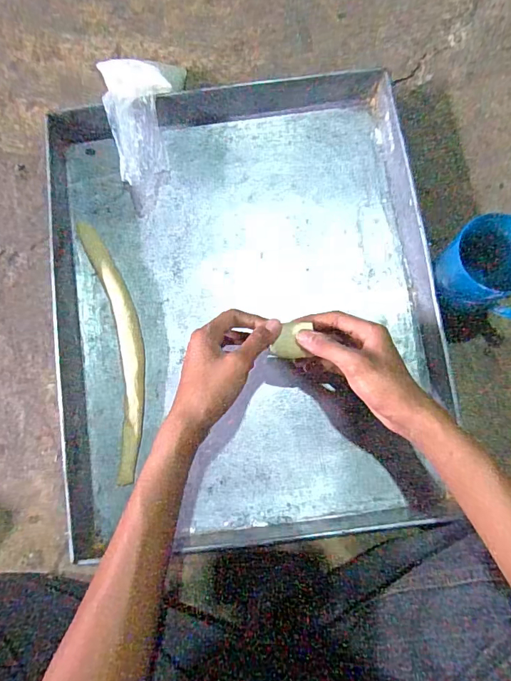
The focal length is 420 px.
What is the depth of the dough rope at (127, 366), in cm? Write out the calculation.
Edges: (89, 224), (132, 483)
Real size ~ 30.6 cm
Size in the image = sqrt((132 - 89)**2 + (483 - 224)**2) = 263 px
Depth = focal length * real size / size in the image = 420 * 30.6 / 263 = 48.9 cm
